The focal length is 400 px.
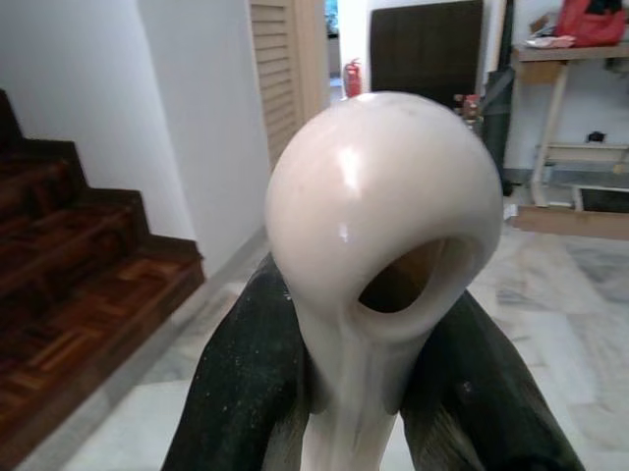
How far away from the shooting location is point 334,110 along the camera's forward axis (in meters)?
0.060

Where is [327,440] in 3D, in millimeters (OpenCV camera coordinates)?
(2, 43, 83)

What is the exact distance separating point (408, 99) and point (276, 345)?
0.043 metres

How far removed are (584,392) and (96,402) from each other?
1197mm

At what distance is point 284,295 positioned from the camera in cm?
6.8

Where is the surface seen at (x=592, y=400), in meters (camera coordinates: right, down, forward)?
(0.664, 0.401, 0.954)

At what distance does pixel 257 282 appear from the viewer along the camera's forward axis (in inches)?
2.83

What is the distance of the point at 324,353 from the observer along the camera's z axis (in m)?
0.060

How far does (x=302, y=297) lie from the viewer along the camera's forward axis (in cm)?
5.5

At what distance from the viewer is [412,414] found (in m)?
0.081

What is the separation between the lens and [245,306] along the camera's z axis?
0.227 feet

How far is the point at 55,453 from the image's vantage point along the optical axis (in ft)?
2.961

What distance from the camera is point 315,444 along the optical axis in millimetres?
87

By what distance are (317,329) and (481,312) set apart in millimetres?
34

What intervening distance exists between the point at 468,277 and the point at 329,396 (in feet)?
0.102

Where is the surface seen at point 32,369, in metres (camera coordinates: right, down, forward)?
(-0.659, 0.315, 0.929)
